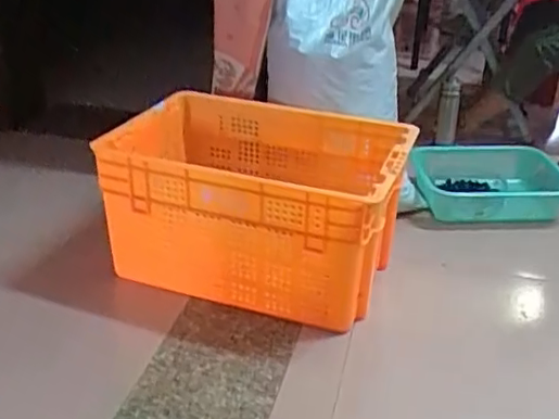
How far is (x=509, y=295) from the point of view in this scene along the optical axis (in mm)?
1660

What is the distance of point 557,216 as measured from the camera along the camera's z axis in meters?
1.719

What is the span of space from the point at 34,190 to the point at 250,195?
35.25 inches

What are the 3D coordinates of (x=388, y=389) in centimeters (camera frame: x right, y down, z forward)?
(31.4, 51.9, 186.5)

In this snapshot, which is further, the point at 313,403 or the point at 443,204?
the point at 443,204

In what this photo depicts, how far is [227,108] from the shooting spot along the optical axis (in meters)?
1.572

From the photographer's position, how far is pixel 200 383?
3.877ft

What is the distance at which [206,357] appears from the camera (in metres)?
1.228

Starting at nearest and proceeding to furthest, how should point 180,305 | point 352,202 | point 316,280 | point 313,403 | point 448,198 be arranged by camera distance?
1. point 352,202
2. point 316,280
3. point 313,403
4. point 180,305
5. point 448,198

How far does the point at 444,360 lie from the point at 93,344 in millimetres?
961

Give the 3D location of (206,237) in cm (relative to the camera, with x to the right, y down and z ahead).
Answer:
(-14.7, 5.6, 131.0)

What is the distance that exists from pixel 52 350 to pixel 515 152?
143.5cm

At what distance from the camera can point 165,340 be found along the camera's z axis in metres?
1.285

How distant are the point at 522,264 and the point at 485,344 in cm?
25.1

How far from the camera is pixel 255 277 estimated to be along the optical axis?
4.334 ft

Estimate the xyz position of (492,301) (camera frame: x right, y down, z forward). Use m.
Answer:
(0.558, 0.240, 1.689)

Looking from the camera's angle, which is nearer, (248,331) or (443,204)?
(248,331)

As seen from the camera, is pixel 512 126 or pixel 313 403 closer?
pixel 313 403

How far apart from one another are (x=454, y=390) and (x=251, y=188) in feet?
3.198

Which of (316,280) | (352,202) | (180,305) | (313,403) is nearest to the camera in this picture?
(352,202)

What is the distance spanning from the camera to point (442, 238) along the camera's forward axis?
172.8 cm

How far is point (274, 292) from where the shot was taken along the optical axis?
132.7 centimetres

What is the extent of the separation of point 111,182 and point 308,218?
42.7cm
